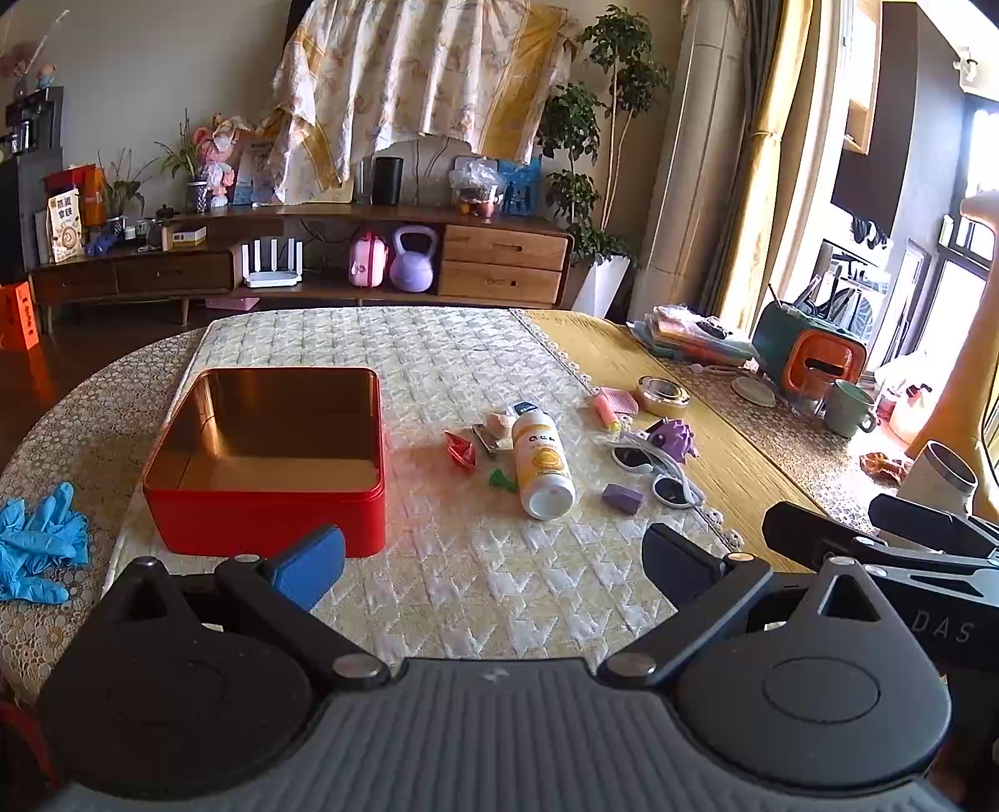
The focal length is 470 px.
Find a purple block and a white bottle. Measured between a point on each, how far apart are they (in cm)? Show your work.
Purple block: pixel (619, 497), depth ≈ 41.0 cm
White bottle: pixel (546, 489), depth ≈ 36.8 cm
Difference across the image ≈ 7.3 cm
Depth difference = 41.0 - 36.8 = 4.2 cm
Distance = √(difference across the image² + depth difference²) = √(7.3² + 4.2²) = 8.4 cm
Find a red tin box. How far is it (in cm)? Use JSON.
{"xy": [265, 455], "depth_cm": 39.9}
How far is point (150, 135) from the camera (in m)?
1.385
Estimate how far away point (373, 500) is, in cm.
30.1
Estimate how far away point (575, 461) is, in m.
0.469
